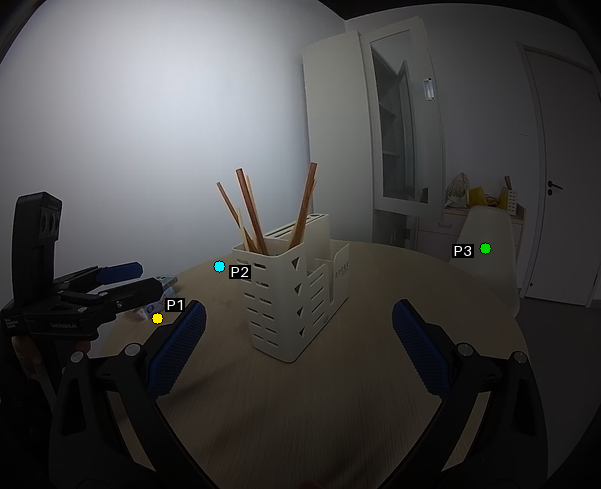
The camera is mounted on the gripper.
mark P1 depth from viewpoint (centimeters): 40.5
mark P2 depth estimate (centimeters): 66.6
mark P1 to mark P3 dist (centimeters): 140.3
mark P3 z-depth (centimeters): 92.9
